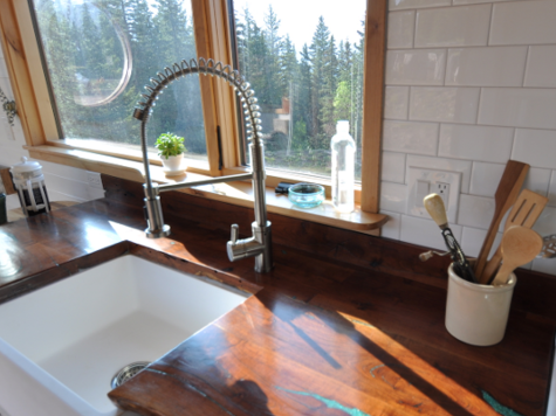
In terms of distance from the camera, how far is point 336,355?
0.83 meters

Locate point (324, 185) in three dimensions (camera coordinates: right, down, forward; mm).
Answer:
(148, -71, 1349)

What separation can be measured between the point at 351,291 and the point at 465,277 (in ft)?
0.93

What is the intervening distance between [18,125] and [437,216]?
7.26ft

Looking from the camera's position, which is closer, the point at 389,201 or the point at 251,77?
the point at 389,201

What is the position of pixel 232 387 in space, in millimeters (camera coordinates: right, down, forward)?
(-81, 321, 761)

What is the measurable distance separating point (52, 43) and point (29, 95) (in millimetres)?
282

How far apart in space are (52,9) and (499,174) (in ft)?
6.70

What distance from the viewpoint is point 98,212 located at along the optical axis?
1688 millimetres

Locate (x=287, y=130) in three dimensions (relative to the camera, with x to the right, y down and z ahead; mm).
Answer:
(31, -253, 1399)

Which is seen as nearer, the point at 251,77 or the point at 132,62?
the point at 251,77

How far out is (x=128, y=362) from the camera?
1.22 meters

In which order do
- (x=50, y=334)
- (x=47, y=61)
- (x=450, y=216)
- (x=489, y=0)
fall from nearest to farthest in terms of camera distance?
(x=489, y=0) < (x=450, y=216) < (x=50, y=334) < (x=47, y=61)

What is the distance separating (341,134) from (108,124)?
49.3 inches

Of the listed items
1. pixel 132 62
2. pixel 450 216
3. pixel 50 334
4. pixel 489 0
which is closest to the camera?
pixel 489 0

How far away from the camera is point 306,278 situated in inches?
44.5

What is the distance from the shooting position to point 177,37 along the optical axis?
5.17 feet

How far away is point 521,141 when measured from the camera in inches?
35.1

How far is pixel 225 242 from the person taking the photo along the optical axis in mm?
1364

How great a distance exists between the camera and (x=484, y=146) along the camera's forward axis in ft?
3.07

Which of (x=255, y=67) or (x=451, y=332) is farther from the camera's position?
(x=255, y=67)

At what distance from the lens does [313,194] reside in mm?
1220

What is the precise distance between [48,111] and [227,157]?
1.25m
